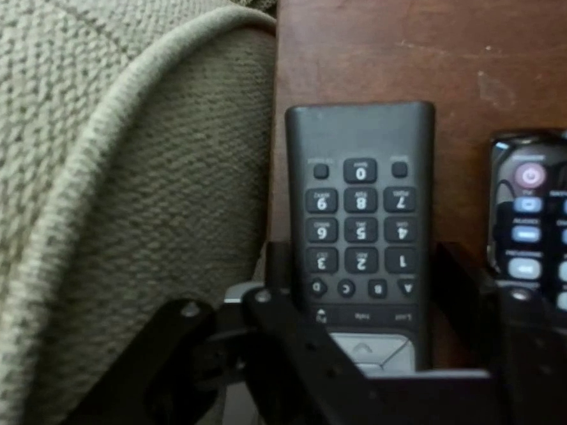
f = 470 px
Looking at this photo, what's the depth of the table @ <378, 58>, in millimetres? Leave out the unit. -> 180
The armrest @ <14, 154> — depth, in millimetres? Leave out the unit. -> 97
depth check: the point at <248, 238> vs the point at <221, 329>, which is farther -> point at <248, 238>
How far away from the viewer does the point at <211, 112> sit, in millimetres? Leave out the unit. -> 156
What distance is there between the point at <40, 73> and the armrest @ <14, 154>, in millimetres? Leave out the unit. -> 25
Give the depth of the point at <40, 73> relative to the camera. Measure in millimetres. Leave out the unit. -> 111
